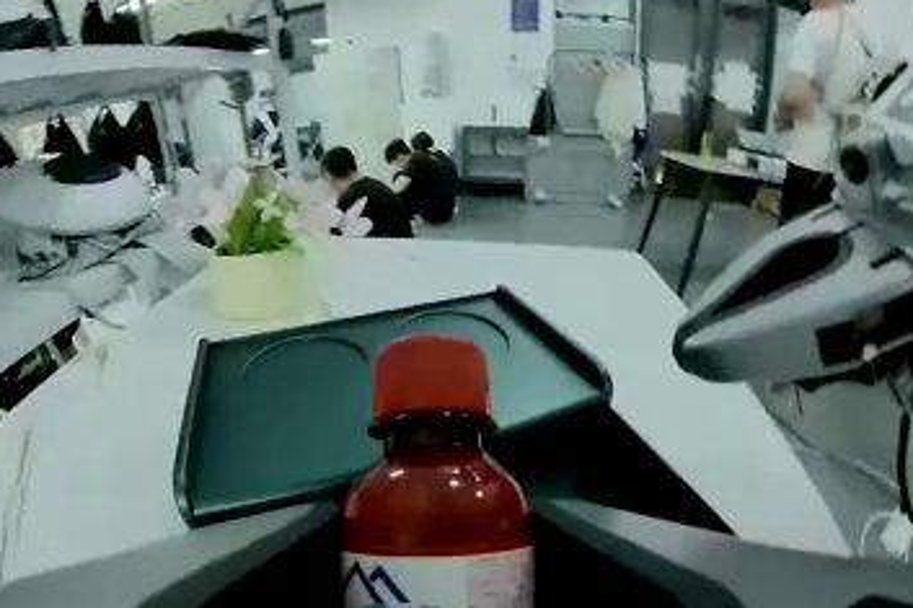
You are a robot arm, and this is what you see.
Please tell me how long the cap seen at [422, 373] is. 2.6 centimeters.
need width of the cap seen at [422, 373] 1.8 centimeters.
